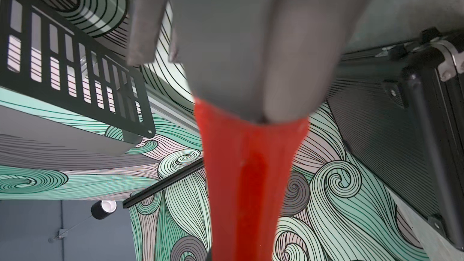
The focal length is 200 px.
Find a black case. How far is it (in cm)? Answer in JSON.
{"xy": [415, 99], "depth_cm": 17.6}
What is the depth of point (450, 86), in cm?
16.1
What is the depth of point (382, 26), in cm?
26.4
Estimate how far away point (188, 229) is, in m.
0.81
